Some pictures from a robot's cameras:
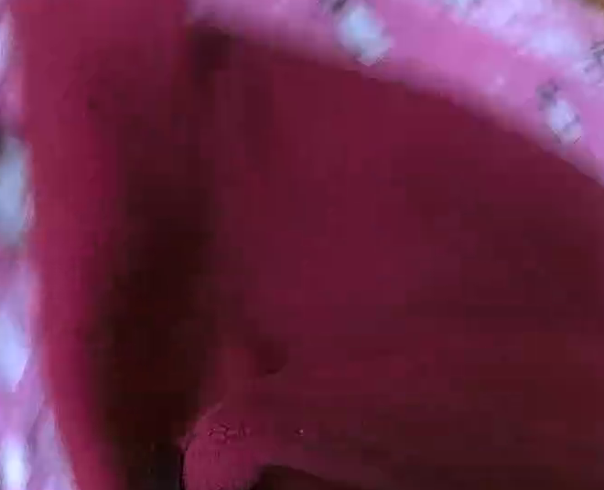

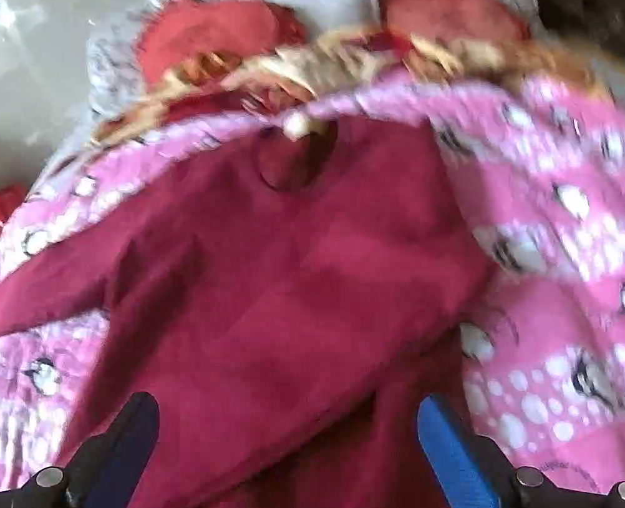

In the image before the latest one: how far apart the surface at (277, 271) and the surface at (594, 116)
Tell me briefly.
Just about 0.387 m.
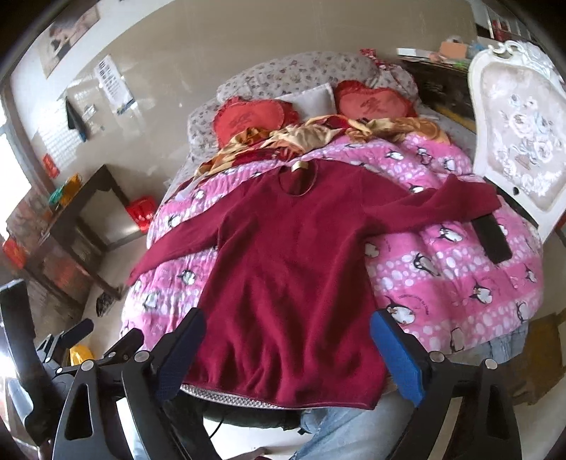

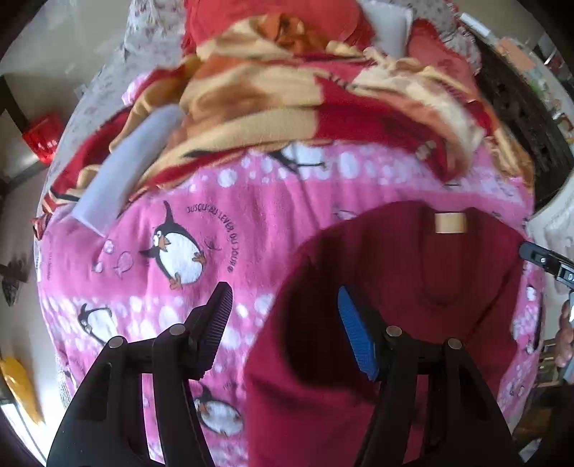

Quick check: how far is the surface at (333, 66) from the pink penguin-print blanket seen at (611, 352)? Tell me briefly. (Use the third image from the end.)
Looks like 0.494 m.
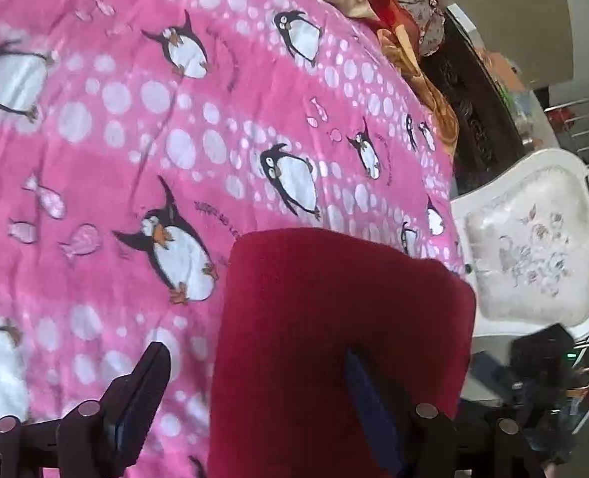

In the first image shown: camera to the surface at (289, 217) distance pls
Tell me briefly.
About 0.179 m.
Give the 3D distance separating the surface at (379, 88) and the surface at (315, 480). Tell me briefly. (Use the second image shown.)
approx 0.461 m
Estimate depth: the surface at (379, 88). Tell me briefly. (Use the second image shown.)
The camera is 0.477 m from the surface at (379, 88).
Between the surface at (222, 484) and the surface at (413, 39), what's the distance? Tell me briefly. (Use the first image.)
That's roughly 0.300 m.
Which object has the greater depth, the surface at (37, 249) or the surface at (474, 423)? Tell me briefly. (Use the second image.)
The surface at (37, 249) is farther.
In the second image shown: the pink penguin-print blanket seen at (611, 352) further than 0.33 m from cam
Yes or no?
no
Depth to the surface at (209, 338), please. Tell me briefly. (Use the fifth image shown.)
The surface at (209, 338) sits about 0.139 m away.
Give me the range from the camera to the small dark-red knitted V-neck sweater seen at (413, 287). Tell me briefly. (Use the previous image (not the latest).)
That's 0.144 m.
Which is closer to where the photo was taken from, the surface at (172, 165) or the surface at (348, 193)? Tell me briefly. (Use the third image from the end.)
The surface at (348, 193) is closer.
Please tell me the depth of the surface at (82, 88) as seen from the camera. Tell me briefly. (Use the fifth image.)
I'd say 0.113 m.
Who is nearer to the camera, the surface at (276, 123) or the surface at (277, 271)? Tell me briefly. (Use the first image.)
That's the surface at (277, 271).
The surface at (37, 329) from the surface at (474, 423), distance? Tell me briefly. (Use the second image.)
Just about 0.409 m.
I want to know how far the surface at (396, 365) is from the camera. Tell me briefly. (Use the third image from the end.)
About 0.077 m from the camera.
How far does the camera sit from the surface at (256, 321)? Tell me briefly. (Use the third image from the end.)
Close to 0.344 m.
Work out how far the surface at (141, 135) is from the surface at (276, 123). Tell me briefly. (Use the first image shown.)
My estimate is 0.053 m.
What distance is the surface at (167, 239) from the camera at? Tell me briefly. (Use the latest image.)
The camera is 0.135 m from the surface at (167, 239).
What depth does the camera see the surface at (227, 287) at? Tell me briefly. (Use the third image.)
0.400 m, roughly.
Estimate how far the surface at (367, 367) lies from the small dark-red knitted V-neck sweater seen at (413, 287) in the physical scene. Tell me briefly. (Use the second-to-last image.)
Approximately 0.102 m.
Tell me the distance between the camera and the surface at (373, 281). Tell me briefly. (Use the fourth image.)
Approximately 0.145 m.
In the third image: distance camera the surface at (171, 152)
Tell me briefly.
That's 1.337 m.
